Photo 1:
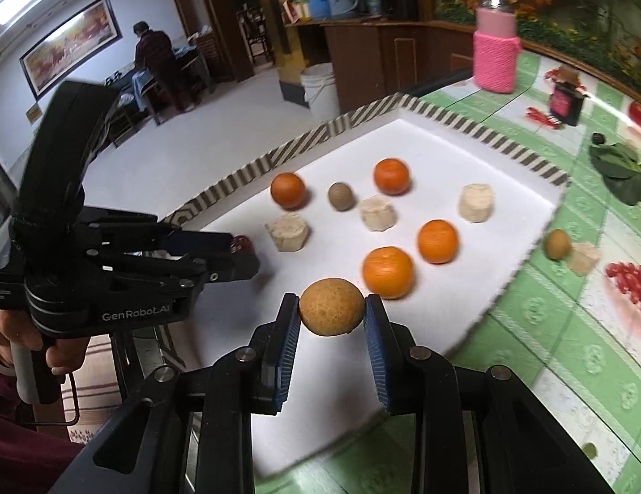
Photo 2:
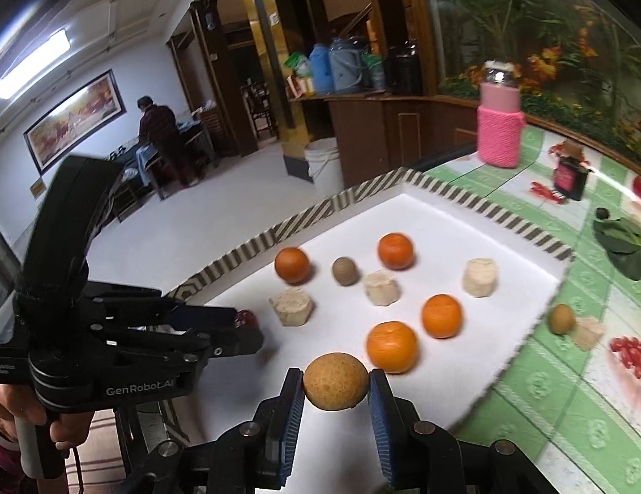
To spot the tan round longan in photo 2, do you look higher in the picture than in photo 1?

No.

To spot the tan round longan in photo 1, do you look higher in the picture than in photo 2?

Yes.

